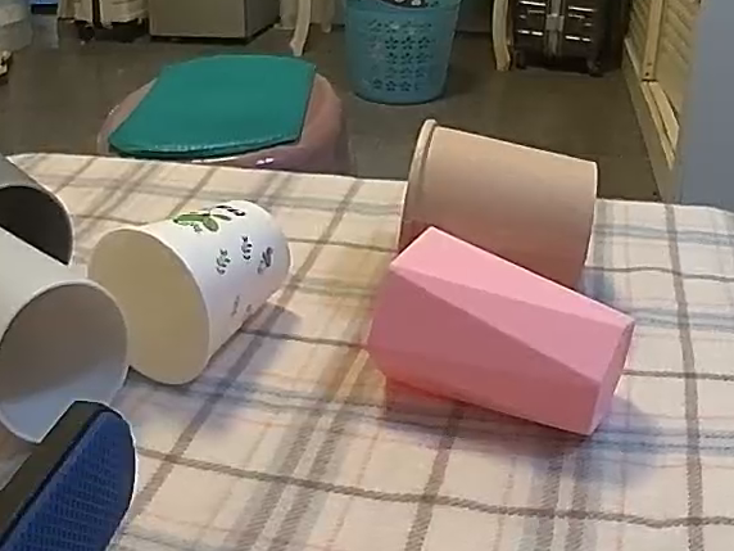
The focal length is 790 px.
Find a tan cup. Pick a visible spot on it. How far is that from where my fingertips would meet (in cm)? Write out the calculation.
Where the fingertips would meet: at (473, 403), depth ≈ 12.9 cm
Tan cup: at (520, 204), depth ≈ 36.7 cm
Forward = object depth - fingertip depth = 36.7 - 12.9 = 23.8 cm
Right of the fingertips ≈ 2.4 cm
Down from the fingertips ≈ -2.7 cm
Total distance = √(forward² + right² + down²) = √(23.8² + 2.4² + (-2.7)²) = 24.1 cm
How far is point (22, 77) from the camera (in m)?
2.405
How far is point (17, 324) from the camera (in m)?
0.303
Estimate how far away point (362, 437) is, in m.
0.310
